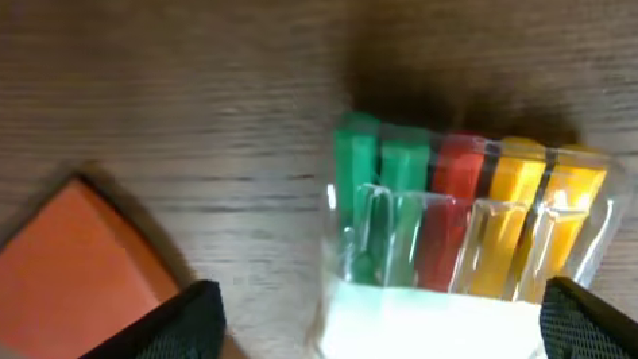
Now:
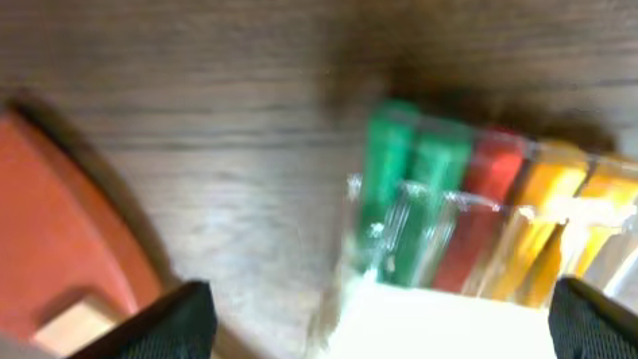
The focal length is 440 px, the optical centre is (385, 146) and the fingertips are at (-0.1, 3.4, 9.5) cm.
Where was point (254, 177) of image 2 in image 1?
[282, 236]
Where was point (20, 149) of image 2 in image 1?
[83, 212]
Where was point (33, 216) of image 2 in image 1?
[90, 270]
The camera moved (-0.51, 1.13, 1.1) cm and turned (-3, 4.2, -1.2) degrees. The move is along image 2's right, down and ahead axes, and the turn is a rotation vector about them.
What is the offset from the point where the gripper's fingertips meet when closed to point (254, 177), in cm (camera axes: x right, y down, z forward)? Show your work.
Same point in image 1: (282, 236)
Lens distortion: small
Without the rotation = (282, 236) rotated by (3, -4.2, 1.2) degrees = (247, 211)
Disparity in y = 211 - 177 = 34 px
Pixels from centre = 211 - 146 = 65 px
Depth = (focal length × move down - pixels from centre × move ahead) / disparity = (440 × 1.13 - 65 × 1.1) / 34 = (497.2 - 71.5) / 34 = 425.7 / 34 = 12.5 cm
Right of the camera = (x - centre x) × depth / focal length = (254 - 385) × 12.5 / 440 = -3.7 cm
Down from the camera = (y - centre y) × depth / focal length = (177 - 146) × 12.5 / 440 = 0.9 cm
From the fingertips = (right, down, depth) - fingertips = (-3.7, 0.9, 12.5) - (-0.1, 3.4, 9.5) = (-3.6, -2.5, 3.0) cm
If I closed now, would that point be between the fingertips? no
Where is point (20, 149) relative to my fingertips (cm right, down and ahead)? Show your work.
Same point in image 1: (83, 212)
Lens distortion: small
Without the rotation = (83, 212) rotated by (3, -4.2, 1.2) degrees = (34, 185)
Disparity in y = 185 - 149 = 36 px
Pixels from centre = 185 - 146 = 39 px
Depth = (focal length × move down - pixels from centre × move ahead) / disparity = (440 × 1.13 - 39 × 1.1) / 36 = (497.2 - 42.9) / 36 = 454.3 / 36 = 12.6 cm
Right of the camera = (x - centre x) × depth / focal length = (20 - 385) × 12.6 / 440 = -10.5 cm
Down from the camera = (y - centre y) × depth / focal length = (149 - 146) × 12.6 / 440 = 0.1 cm
From the fingertips = (right, down, depth) - fingertips = (-10.5, 0.1, 12.6) - (-0.1, 3.4, 9.5) = (-10.4, -3.3, 3.1) cm
If I closed now, would that point be between the fingertips? no
